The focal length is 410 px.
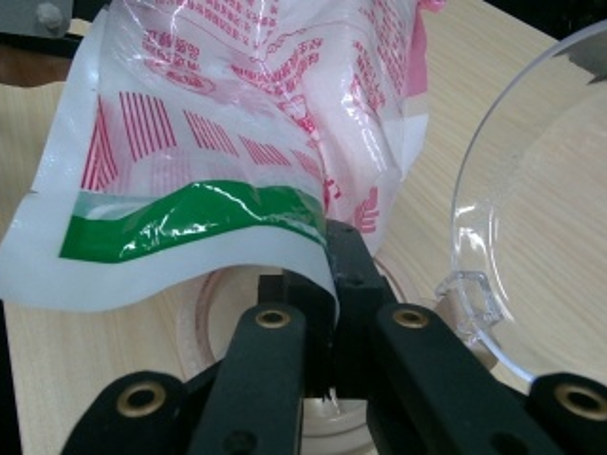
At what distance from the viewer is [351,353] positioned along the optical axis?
0.081m

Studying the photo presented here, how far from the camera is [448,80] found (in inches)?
16.45

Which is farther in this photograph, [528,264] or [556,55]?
[528,264]

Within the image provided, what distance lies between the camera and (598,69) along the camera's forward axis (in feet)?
0.340

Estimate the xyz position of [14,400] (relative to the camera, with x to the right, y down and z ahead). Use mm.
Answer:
(-202, 122, 276)

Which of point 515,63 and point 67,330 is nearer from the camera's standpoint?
point 67,330

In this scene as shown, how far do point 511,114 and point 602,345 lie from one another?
190 millimetres

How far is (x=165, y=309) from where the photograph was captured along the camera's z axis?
0.740ft

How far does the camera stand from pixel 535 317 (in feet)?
0.810

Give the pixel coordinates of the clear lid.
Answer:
[564,218]

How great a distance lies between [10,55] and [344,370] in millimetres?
172

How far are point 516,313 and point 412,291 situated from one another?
0.062 meters

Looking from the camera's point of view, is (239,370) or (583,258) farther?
(583,258)

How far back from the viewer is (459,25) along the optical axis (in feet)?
1.659

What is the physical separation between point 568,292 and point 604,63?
201 mm

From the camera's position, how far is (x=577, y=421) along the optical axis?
55 millimetres

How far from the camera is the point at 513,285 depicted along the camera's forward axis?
262mm

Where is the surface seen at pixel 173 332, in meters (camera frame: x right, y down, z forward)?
(-0.070, 0.056, 0.217)
